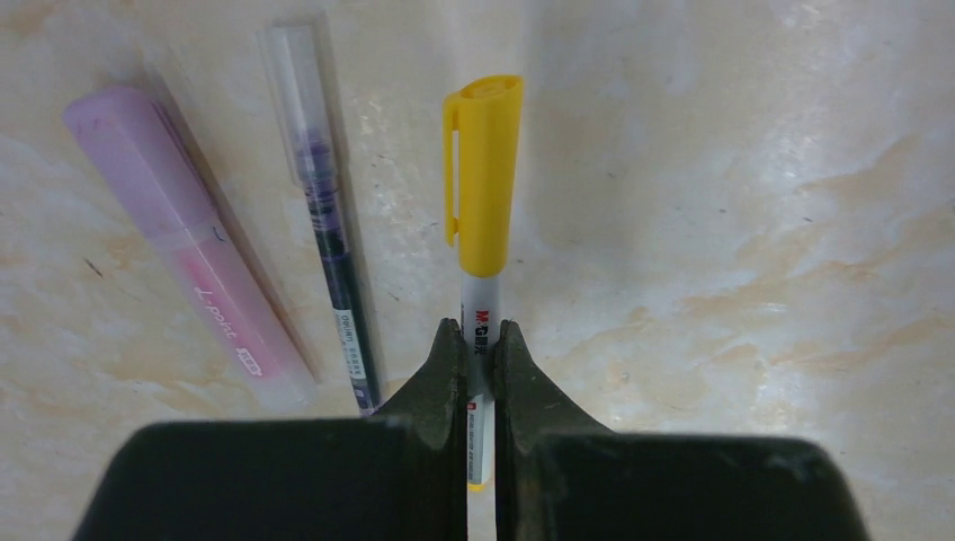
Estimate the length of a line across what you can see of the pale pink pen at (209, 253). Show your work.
Actual size ≈ 12.1 cm
Edge pixels: (97, 92), (312, 400)
Size in pixels = √((312 − 97)² + (400 − 92)²) = 376 px
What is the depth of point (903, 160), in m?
0.123
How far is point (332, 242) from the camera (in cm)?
14.9
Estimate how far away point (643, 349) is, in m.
0.162
